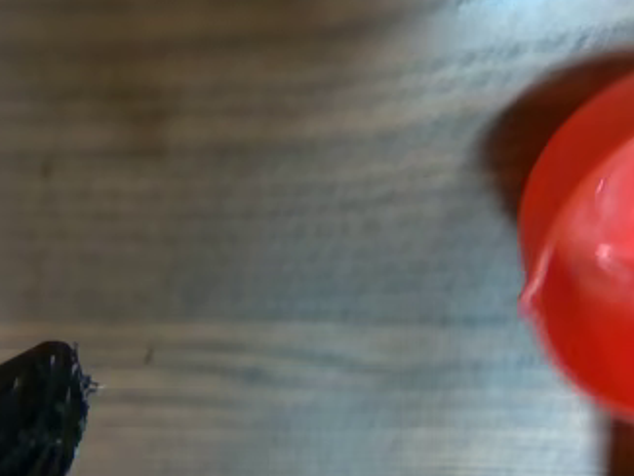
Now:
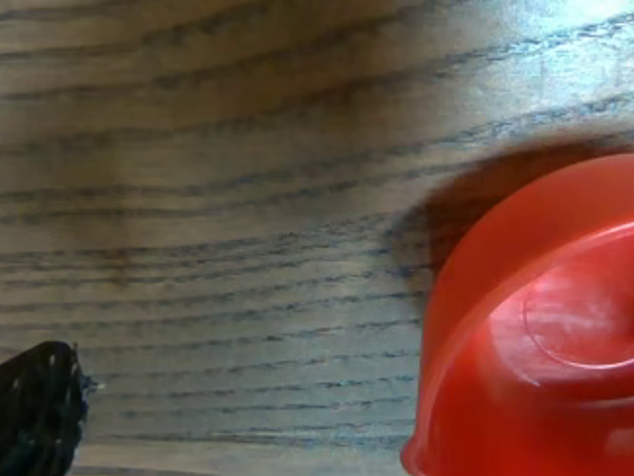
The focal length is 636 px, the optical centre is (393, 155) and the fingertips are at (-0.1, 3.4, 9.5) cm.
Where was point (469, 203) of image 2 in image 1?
[550, 107]
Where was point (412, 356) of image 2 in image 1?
[498, 240]
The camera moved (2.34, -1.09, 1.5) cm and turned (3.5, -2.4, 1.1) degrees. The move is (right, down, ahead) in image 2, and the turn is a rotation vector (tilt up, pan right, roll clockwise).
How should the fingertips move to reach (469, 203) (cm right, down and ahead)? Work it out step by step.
In image 1: (550, 107)
Lens distortion: small
Without the rotation = (550, 107) rotated by (-3.5, 2.4, -1.1) degrees = (577, 142)
Shift in x = 577 - 469 = 108 px
Pixels from centre = 577 - 393 = 184 px
Depth = (focal length * move right - pixels from centre * move ahead) / shift = (636 * 2.34 - 184 * 1.5) / 108 = (1488.24 - 276) / 108 = 1212.24 / 108 = 11.2 cm
Right of the camera = (x - centre x) * depth / focal length = (469 - 393) * 11.2 / 636 = 1.3 cm
Down from the camera = (y - centre y) * depth / focal length = (203 - 155) * 11.2 / 636 = 0.8 cm
Offset = (right, down, depth) - fingertips = (1.3, 0.8, 11.2) - (-0.1, 3.4, 9.5) = (1.4, -2.6, 1.7) cm
Between the fingers? no
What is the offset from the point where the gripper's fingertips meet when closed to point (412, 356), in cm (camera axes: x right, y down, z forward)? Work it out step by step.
In image 1: (498, 240)
Lens distortion: small
Without the rotation = (498, 240) rotated by (-3.5, 2.4, -1.1) degrees = (529, 278)
Shift in x = 529 - 412 = 117 px
Pixels from centre = 529 - 393 = 136 px
Depth = (focal length * move right - pixels from centre * move ahead) / shift = (636 * 2.34 - 136 * 1.5) / 117 = (1488.24 - 204) / 117 = 1284.24 / 117 = 11.0 cm
Right of the camera = (x - centre x) * depth / focal length = (412 - 393) * 11.0 / 636 = 0.3 cm
Down from the camera = (y - centre y) * depth / focal length = (356 - 155) * 11.0 / 636 = 3.5 cm
Offset = (right, down, depth) - fingertips = (0.3, 3.5, 11.0) - (-0.1, 3.4, 9.5) = (0.4, 0.1, 1.5) cm
Between the fingers? maybe
